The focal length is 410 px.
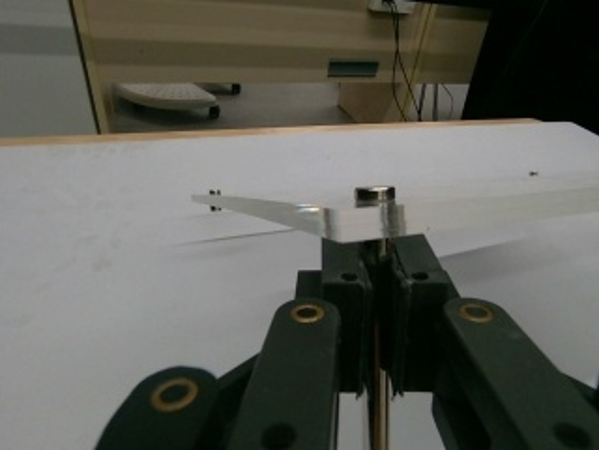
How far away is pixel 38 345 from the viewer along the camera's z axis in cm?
22.8

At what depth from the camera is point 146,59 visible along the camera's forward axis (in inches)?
50.10

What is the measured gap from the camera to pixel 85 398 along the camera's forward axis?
0.207 meters

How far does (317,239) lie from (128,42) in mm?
1173

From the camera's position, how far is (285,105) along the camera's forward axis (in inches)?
79.72

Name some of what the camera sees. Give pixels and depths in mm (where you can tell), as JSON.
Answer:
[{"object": "thin metal pin", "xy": [379, 374], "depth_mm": 89}, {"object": "small round metal cap", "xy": [375, 195]}]

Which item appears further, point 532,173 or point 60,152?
point 532,173

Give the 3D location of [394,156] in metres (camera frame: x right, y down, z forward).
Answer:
(0.107, -0.077, 0.454)

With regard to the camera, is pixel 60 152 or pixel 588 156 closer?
pixel 60 152

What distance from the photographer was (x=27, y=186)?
1.123 ft

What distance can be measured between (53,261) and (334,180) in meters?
0.240

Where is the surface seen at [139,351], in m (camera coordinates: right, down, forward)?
(-0.088, 0.070, 0.231)

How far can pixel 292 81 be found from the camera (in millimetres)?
1468

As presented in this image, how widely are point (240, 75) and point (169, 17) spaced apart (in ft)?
0.910

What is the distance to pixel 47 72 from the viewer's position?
1170 mm

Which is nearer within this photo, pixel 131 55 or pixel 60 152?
pixel 60 152

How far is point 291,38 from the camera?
1.366 m

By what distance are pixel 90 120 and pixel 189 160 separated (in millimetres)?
1078
